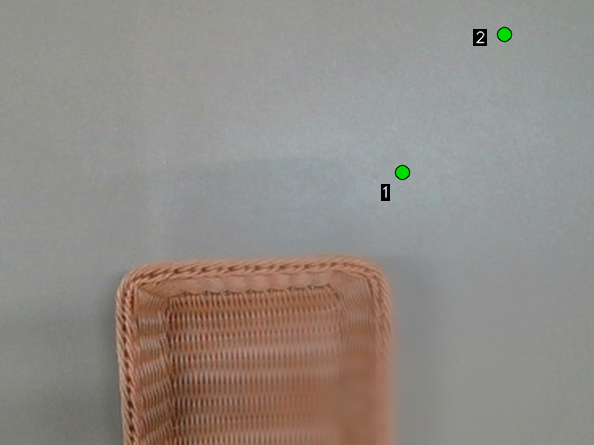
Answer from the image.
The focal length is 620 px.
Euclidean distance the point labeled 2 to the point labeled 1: 6 inches
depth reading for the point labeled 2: 24 inches
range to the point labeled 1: 24 inches
